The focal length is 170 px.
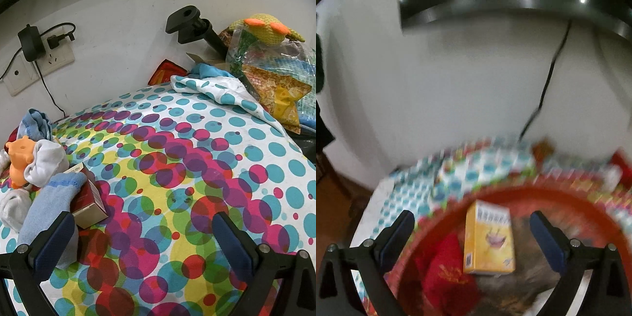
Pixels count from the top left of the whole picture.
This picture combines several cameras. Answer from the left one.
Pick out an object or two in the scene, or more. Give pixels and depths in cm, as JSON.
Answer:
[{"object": "dotted bench", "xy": [197, 157], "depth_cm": 17.9}]

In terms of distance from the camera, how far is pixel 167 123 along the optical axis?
9.33 inches

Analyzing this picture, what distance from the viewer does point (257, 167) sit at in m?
0.153

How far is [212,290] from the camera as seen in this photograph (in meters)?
0.086

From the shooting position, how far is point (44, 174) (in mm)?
165

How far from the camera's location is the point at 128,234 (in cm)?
13.1

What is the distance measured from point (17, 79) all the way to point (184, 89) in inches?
13.99

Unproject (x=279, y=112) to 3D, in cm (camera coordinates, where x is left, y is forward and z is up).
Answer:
(-18.9, 19.9, 7.1)

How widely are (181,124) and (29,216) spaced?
0.692 feet

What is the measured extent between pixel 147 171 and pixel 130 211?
50mm

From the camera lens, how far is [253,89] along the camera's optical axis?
9.03 inches

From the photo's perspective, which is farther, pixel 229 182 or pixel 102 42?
pixel 102 42

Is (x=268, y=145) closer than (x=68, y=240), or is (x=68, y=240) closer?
(x=68, y=240)

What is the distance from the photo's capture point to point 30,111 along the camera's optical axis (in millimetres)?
182

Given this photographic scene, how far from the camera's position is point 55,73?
26.9 centimetres

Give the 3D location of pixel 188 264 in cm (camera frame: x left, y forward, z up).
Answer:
(-2.5, 10.5, -7.8)

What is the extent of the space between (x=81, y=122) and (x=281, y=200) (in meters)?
0.342

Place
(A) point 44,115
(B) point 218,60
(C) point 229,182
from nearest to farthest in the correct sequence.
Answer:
1. (C) point 229,182
2. (A) point 44,115
3. (B) point 218,60
